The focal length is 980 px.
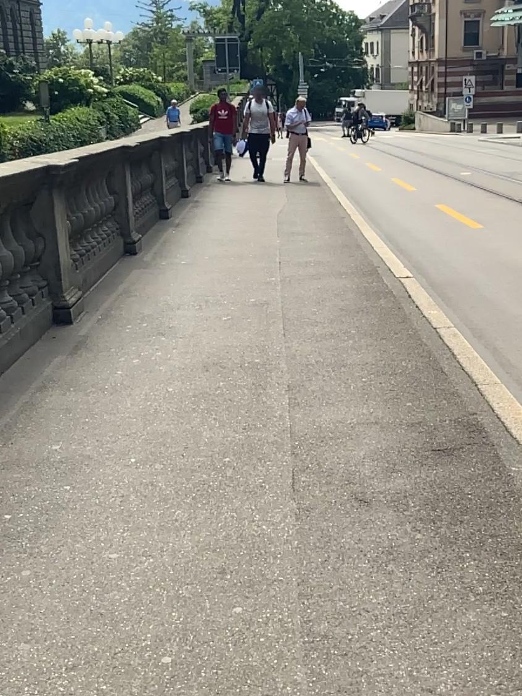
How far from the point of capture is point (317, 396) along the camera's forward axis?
15.8 feet

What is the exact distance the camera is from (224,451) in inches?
163

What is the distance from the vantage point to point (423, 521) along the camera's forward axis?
3.46 m

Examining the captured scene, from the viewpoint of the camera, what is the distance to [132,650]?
8.75 ft

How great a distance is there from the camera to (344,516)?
3506 millimetres

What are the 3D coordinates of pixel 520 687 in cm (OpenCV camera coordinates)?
(65, 86, 246)

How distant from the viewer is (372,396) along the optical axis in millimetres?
4815

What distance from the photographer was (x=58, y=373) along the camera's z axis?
16.4 feet

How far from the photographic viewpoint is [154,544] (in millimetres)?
3302

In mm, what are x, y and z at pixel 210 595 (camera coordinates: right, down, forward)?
(-148, 736, 2958)

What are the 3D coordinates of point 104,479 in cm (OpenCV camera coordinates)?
(-60, 51, 384)

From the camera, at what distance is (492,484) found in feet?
12.4
